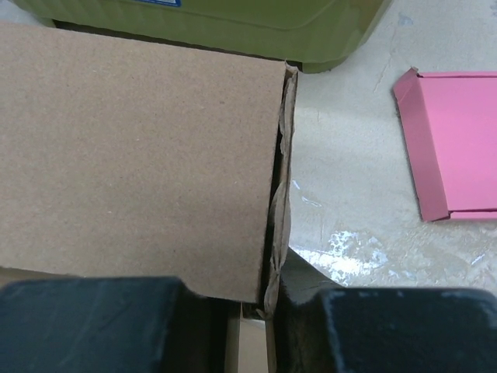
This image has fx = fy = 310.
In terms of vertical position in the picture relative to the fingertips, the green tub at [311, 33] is further up.
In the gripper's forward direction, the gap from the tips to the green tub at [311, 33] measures 15.3 cm.
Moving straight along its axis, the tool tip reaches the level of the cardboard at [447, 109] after 13.2 cm.
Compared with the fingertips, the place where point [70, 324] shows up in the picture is lower.
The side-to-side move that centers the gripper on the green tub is 4.4 cm right.
